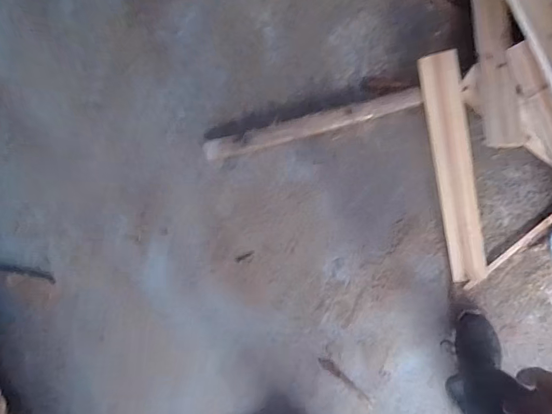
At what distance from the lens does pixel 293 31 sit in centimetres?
87.3

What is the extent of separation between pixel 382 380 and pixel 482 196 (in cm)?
48.7

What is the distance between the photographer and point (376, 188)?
2.896ft

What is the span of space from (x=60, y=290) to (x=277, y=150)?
59.0 centimetres

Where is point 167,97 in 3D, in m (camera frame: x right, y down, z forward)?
(-0.238, -0.243, 0.895)

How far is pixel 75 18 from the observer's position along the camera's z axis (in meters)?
0.87

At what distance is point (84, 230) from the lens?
0.92 metres

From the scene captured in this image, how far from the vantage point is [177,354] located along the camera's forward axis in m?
0.93

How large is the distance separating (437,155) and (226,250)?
1.663 feet

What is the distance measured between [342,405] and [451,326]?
0.31 metres

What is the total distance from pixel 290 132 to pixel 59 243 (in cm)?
57.5

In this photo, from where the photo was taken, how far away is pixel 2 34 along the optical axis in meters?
0.89

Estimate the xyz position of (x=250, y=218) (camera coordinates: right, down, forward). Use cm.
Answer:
(-5.6, 2.6, 90.0)

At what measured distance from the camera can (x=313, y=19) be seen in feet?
2.85

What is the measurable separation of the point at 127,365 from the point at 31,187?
17.70 inches

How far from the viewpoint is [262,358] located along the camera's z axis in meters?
0.92

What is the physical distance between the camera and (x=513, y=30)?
2.522 feet

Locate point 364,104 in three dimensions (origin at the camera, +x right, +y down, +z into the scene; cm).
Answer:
(19.4, -22.4, 85.0)
